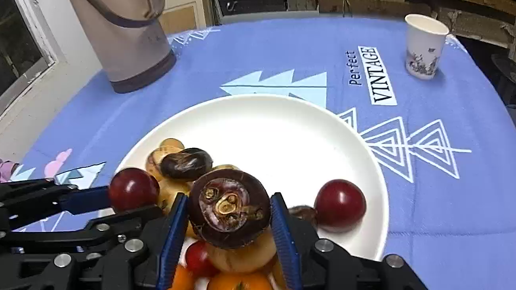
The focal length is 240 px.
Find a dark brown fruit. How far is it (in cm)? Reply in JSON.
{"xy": [228, 204], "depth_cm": 10.9}
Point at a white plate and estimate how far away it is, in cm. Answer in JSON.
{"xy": [287, 142], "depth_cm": 24.9}
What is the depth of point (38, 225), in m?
0.26
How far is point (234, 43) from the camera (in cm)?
47.6
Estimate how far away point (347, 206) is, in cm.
15.3
